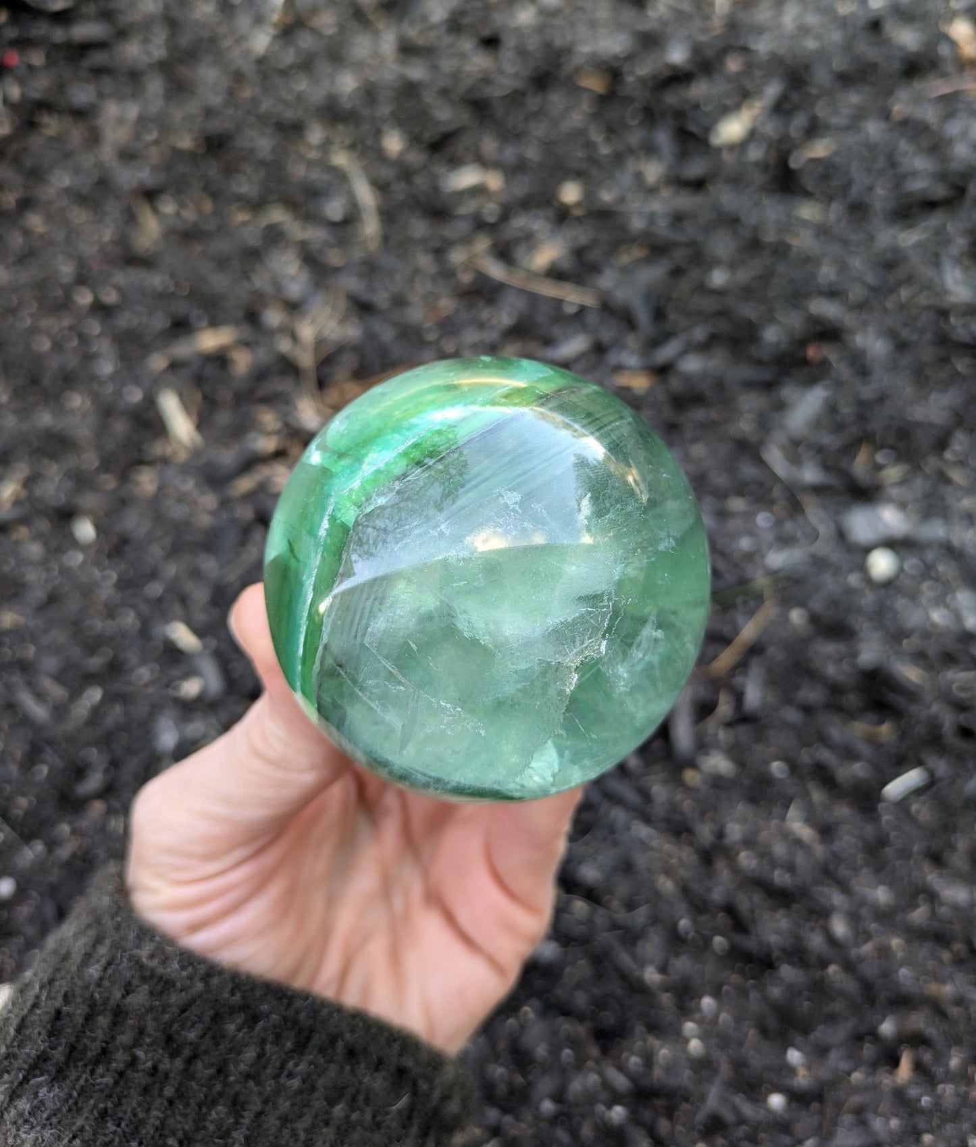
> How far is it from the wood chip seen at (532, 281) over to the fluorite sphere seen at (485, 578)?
Straight line: 0.177 meters.
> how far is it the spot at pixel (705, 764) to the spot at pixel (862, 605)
0.059 meters
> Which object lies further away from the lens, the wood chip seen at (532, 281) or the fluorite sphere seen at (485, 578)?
Looks like the wood chip.
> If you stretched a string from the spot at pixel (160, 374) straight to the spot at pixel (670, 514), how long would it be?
Around 0.195 meters, point to point.
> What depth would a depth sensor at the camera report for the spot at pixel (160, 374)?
Approximately 0.431 meters.
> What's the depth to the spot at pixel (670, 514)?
Somewhere near 0.288 meters.
